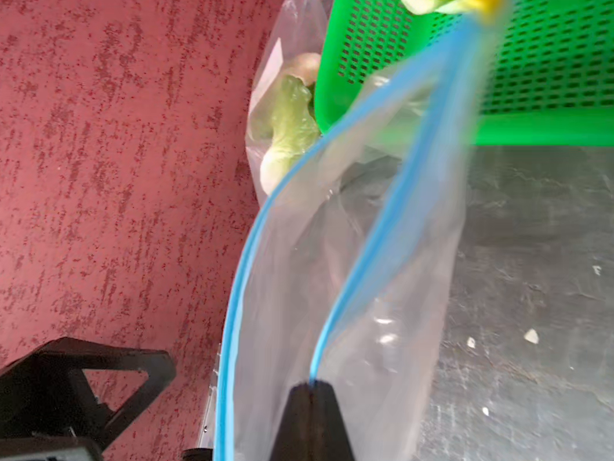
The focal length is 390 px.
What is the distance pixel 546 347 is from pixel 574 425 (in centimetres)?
4.2

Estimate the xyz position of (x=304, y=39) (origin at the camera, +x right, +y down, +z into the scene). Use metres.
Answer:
(-0.004, -0.220, 0.461)

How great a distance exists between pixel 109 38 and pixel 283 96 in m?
0.355

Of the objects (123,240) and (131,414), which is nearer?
(131,414)

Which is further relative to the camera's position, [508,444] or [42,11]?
[42,11]

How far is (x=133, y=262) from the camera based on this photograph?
672mm

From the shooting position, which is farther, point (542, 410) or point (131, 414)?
point (542, 410)

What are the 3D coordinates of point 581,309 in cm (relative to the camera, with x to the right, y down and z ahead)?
(17.3, 4.5, 25.5)

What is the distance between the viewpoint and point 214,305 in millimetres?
756

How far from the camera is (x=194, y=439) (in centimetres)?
78.6

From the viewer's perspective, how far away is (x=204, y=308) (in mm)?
748

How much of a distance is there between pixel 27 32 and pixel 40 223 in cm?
26.5

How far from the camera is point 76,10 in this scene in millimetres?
568

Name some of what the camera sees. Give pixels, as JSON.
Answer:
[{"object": "blue zip strip", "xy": [398, 212]}]

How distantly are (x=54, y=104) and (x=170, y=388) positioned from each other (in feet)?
1.621

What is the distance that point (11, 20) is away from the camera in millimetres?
534

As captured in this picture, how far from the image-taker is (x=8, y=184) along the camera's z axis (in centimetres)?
56.8

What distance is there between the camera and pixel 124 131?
2.065 feet
